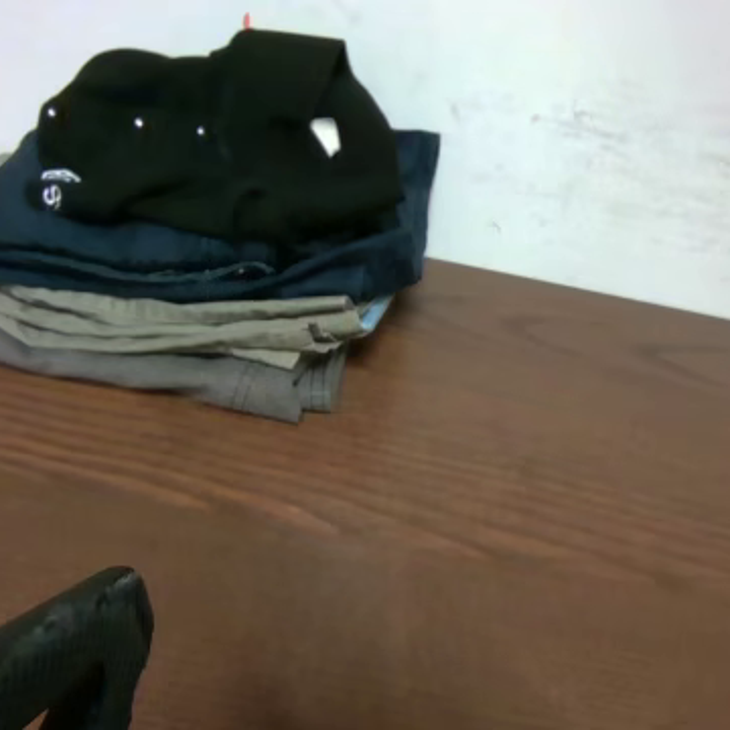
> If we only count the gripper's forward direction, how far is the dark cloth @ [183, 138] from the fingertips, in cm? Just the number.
34.9
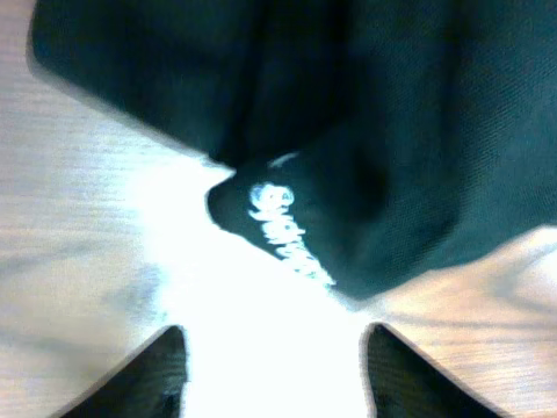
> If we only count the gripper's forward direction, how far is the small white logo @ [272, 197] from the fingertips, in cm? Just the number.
6.4
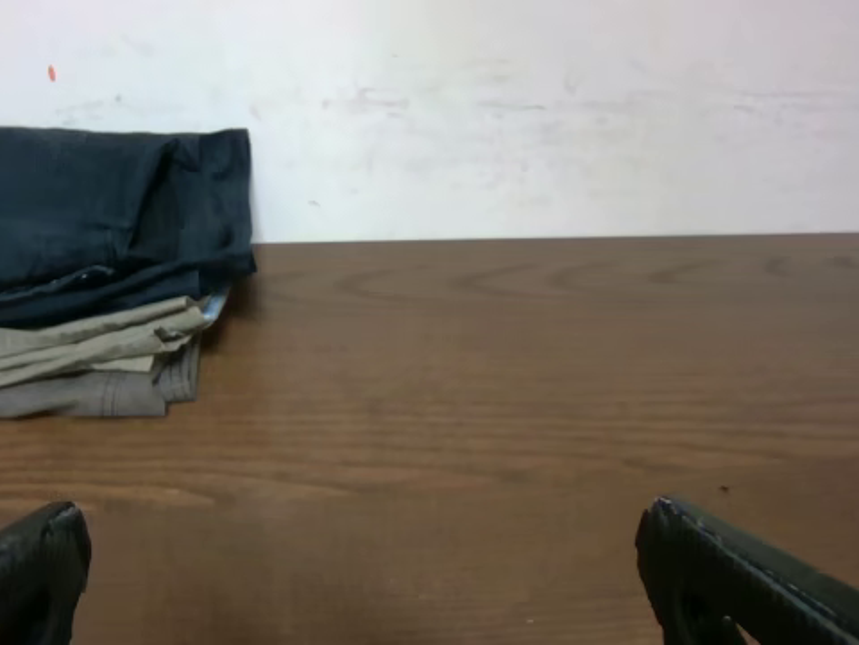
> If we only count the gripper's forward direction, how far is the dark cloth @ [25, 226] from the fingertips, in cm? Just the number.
33.0
